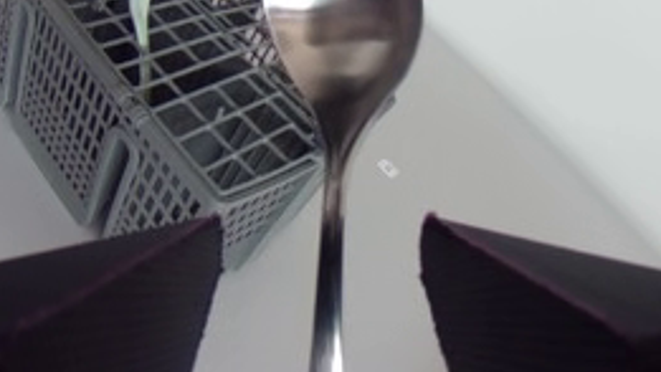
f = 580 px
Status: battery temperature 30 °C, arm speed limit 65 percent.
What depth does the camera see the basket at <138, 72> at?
24.3 centimeters.

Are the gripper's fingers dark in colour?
Yes, they're dark.

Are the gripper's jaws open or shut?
The jaws are open, with a gap between them.

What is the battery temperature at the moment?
The battery temperature is 30 °C.

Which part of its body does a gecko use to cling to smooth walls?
Its toe pads.

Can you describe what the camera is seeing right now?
A shiny metal spoon is seen close up between two dark gripper fingers, with its bowl towards the top of the view. Behind it is a grey plastic basket with a grid top and lattice sides, on a pale, plain surface. Something pale green sticks out of the basket near the top left.

